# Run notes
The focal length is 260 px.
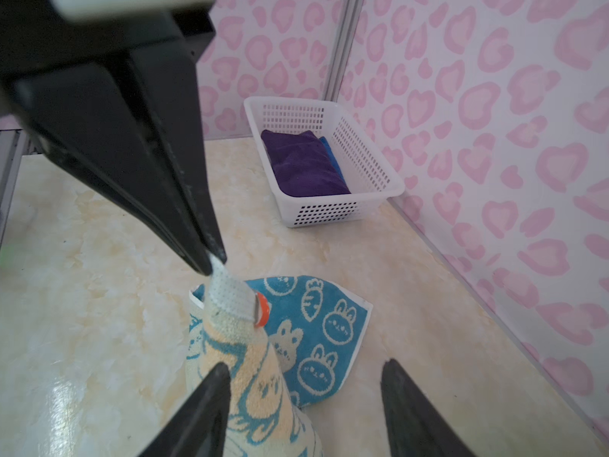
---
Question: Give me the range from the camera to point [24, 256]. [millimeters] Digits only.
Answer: 372

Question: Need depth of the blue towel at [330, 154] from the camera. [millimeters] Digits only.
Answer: 672

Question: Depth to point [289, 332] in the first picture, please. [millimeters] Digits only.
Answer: 377

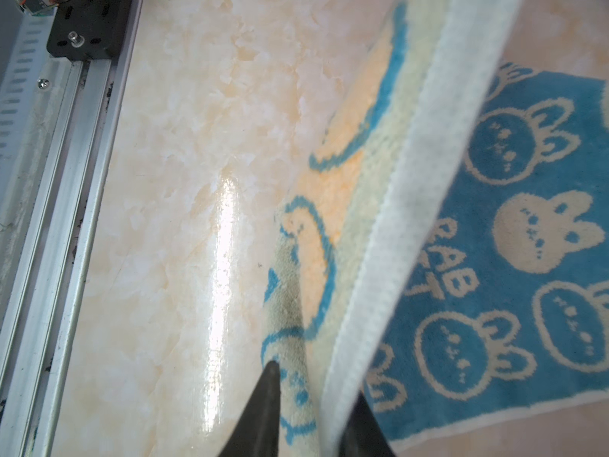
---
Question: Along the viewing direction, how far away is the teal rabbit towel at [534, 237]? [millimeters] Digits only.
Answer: 175

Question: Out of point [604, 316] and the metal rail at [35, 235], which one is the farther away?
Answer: metal rail at [35, 235]

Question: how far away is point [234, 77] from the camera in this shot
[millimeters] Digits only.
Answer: 232

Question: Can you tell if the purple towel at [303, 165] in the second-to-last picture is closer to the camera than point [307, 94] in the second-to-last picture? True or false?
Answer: true

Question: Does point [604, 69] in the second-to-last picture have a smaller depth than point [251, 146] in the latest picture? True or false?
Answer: false

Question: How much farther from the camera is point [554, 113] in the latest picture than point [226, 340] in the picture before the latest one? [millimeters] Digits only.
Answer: 60

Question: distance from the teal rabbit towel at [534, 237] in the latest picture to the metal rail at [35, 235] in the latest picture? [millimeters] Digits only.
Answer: 384

